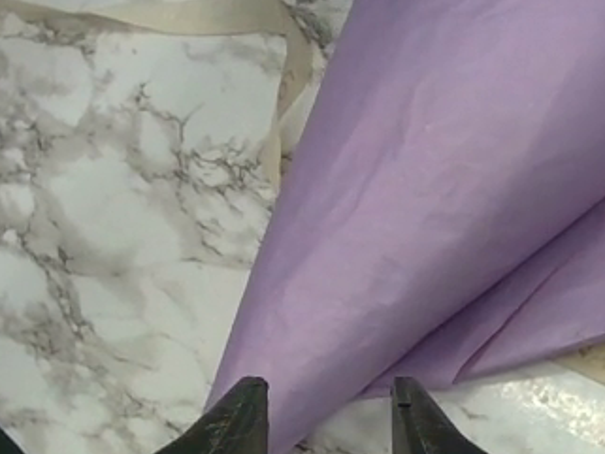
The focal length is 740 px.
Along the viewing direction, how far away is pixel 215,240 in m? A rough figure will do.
The camera is separated from pixel 215,240 by 0.42 meters.
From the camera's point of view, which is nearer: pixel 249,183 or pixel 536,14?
In the depth comparison of pixel 249,183 and pixel 536,14, the closer one is pixel 536,14.
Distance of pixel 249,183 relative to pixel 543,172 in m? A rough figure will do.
The actual distance between pixel 543,172 and pixel 249,183 is close to 0.19 meters.
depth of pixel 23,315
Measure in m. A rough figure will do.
The estimated depth of pixel 23,315 from the camera is 0.47 meters.
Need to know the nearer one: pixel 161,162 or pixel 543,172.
For pixel 161,162 versus pixel 543,172, closer to the camera is pixel 543,172.
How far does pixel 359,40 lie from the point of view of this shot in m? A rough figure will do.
Along the camera's viewing axis, pixel 359,40 is 0.33 meters out.
